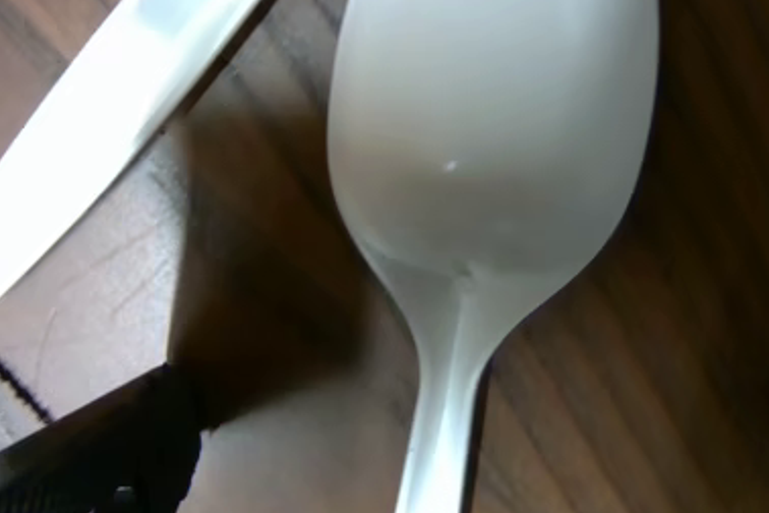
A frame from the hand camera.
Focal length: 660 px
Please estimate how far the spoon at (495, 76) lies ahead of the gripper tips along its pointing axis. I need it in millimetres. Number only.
6

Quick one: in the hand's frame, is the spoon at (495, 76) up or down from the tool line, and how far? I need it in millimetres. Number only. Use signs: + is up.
47

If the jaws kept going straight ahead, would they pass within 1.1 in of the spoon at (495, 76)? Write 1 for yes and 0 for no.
0

